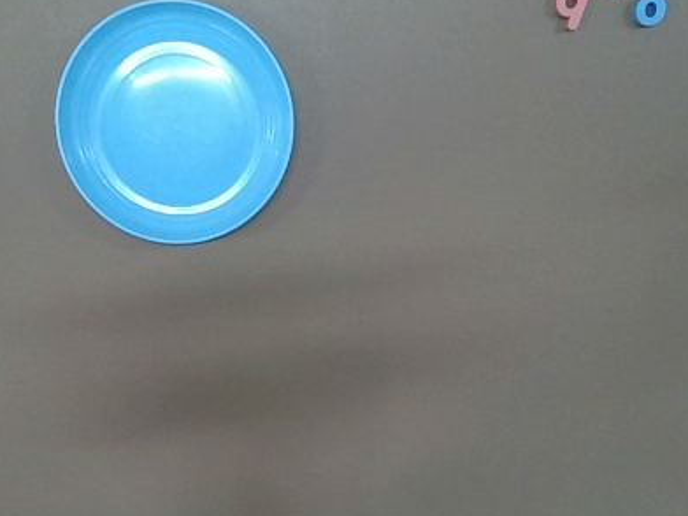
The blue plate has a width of 198 millimeters.
